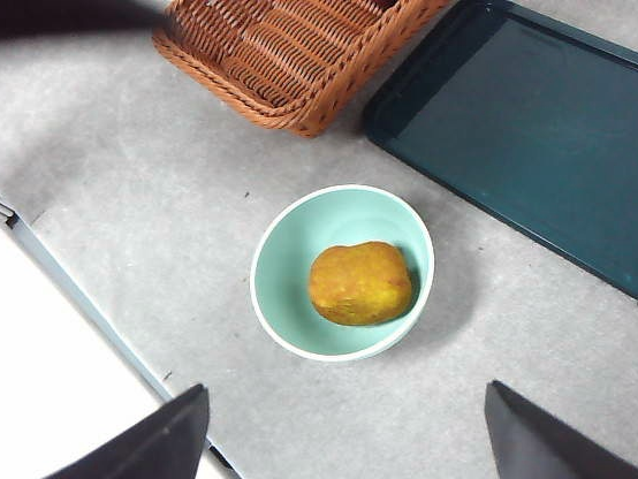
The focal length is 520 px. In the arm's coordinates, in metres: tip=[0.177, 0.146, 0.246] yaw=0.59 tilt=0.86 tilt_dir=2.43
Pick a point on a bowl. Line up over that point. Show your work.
Bowl: at (339, 215)
Where the gripper would land: (450, 477)
Error right in the image ≈ -0.060 m
Error up in the image ≈ 0.170 m
Image right, in the arm's axes = (cos(yaw), sin(yaw)) = (cos(0.59), sin(0.59)) = (0.831, 0.556)
Image up, in the arm's axes = (-sin(yaw), cos(yaw)) = (-0.556, 0.831)
Move = error right × image right + error up × image up = -0.060 × (0.831, 0.556) + 0.170 × (-0.556, 0.831) = (-0.144, 0.108) m
Target = tip + move = (0.177, 0.146) + (-0.144, 0.108) = (0.033, 0.254) m
Length of the move = √((-0.144)² + 0.108²) = 0.180 m
Lined up before the move (within 0.02 m)? 0.180 ≥ 0.02, so no
